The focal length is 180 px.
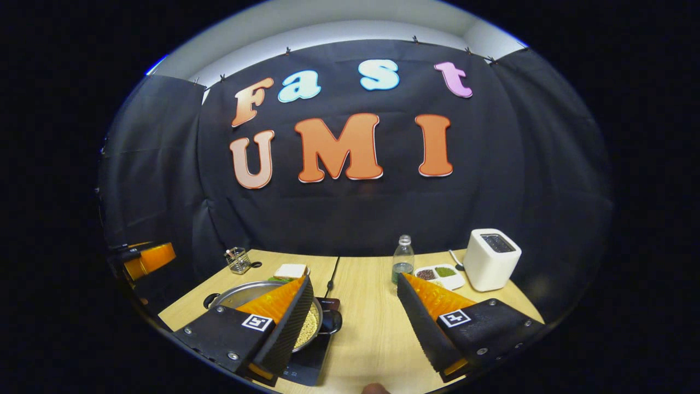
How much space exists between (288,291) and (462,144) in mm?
837

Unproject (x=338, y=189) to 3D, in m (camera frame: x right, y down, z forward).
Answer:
(-0.051, -0.056, 0.723)

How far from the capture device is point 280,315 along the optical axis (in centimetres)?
8.0

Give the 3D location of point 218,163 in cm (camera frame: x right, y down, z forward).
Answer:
(-72.5, -23.7, 73.7)

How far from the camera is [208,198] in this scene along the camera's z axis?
0.76 m

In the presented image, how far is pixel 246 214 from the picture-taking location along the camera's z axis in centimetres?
79.0

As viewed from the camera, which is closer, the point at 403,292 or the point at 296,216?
the point at 403,292

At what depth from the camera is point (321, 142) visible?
2.240 feet

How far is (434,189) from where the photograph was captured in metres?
0.69

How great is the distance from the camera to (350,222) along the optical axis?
751 mm

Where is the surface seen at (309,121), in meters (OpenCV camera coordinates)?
(-0.177, -0.390, 0.664)

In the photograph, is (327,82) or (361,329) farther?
(327,82)

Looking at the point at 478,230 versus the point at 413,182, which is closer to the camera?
the point at 478,230

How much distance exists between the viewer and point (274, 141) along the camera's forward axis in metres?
0.70

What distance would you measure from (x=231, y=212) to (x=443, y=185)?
1083 mm

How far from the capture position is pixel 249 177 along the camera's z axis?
744 millimetres

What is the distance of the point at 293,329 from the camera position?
0.08 metres

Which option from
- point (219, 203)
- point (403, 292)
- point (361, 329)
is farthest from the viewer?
point (219, 203)

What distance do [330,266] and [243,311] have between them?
23.44 inches

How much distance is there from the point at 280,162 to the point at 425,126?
25.77 inches

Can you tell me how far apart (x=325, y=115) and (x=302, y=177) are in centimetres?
31.9

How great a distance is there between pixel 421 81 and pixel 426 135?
1.062 feet

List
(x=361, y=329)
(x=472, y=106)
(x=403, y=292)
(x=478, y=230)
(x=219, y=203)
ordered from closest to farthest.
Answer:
1. (x=403, y=292)
2. (x=361, y=329)
3. (x=478, y=230)
4. (x=472, y=106)
5. (x=219, y=203)
